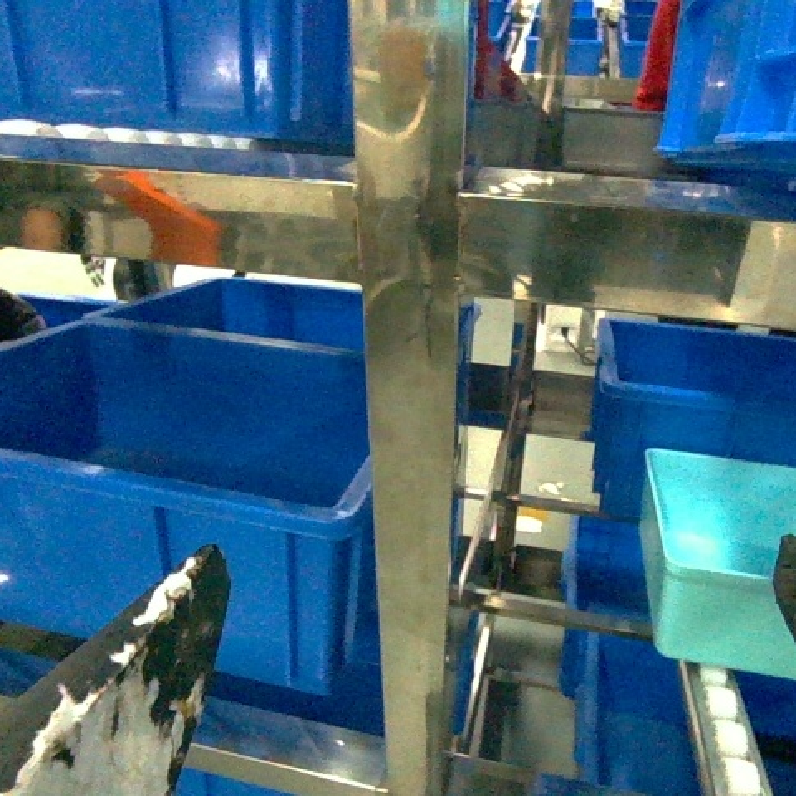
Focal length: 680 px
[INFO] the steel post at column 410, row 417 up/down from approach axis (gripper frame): down 7.8 centimetres
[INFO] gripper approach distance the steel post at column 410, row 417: 17.1 centimetres
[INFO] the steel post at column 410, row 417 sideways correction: left 2.3 centimetres
